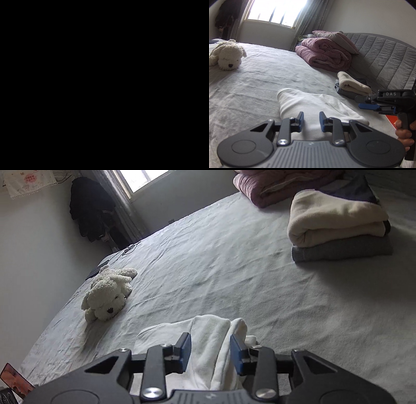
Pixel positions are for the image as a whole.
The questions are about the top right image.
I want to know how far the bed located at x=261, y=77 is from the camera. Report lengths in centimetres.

34.3 cm

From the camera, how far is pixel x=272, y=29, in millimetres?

1857 mm

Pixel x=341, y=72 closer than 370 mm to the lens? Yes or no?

no

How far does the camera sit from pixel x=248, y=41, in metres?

1.770 m

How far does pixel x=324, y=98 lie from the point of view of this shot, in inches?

10.4 in

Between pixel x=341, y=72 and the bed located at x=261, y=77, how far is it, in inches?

17.3 in

